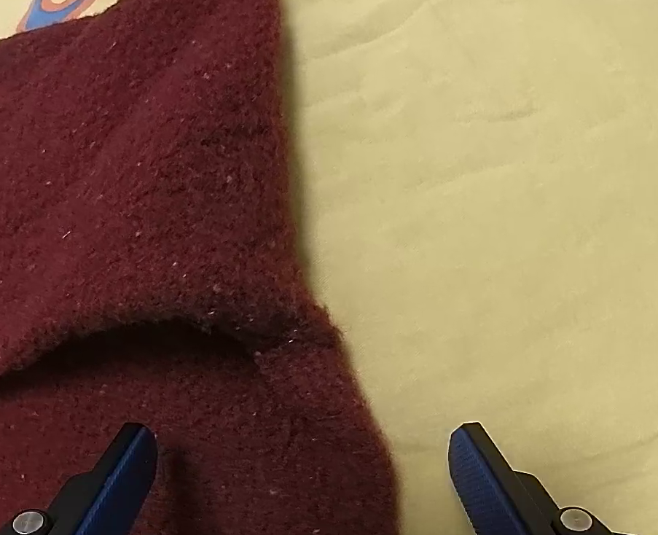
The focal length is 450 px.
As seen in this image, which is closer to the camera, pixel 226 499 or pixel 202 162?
pixel 226 499

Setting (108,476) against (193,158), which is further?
(193,158)

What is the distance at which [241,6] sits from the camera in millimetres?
159

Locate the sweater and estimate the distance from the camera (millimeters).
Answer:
(83, 188), 147 millimeters

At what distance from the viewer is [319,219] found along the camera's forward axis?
15.1 cm

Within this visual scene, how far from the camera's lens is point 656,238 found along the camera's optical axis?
13.8 centimetres

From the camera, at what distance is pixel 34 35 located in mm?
184

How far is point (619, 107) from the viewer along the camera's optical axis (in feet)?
0.514

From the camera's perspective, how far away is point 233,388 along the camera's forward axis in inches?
5.03

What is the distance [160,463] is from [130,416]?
1.8 cm

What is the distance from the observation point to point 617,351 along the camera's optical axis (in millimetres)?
127

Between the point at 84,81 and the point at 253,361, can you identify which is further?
the point at 84,81

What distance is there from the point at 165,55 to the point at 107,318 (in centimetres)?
10.7

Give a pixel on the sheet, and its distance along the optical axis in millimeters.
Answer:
(571,188), 147 millimeters

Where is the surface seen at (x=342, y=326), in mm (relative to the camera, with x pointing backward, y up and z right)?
(-139, -18, 4)

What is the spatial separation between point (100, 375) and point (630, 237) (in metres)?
0.192

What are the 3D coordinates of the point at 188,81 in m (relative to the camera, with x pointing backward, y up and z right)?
(-0.147, 0.067, -0.049)

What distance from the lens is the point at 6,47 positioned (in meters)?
0.184
